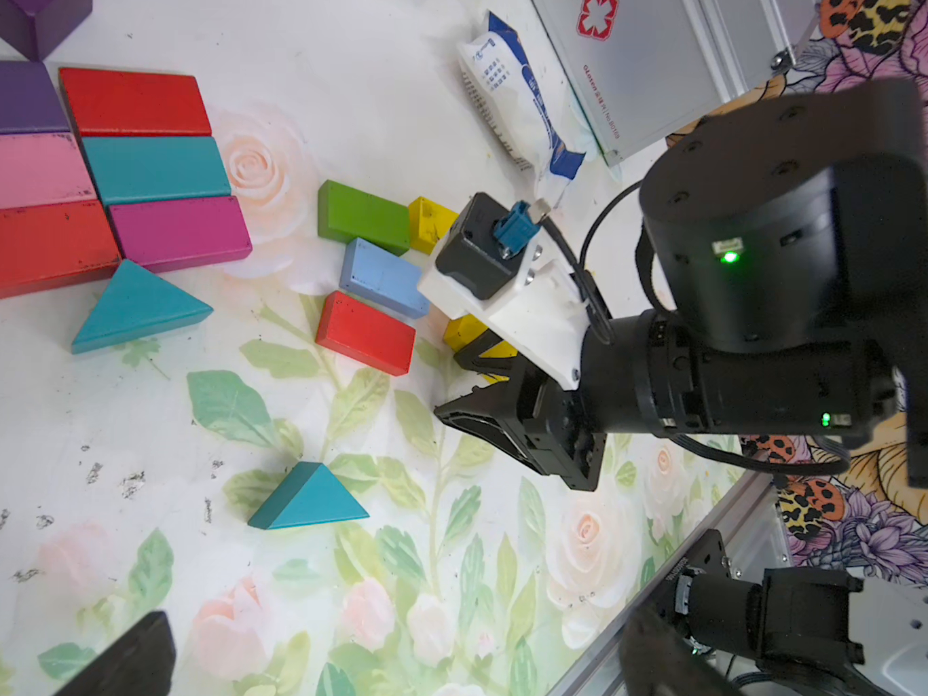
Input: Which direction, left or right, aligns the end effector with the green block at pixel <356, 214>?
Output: left
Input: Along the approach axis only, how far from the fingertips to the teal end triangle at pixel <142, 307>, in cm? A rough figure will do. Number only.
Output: 13
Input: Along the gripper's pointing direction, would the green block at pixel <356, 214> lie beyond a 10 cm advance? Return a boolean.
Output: True
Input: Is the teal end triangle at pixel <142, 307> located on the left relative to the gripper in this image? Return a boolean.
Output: True
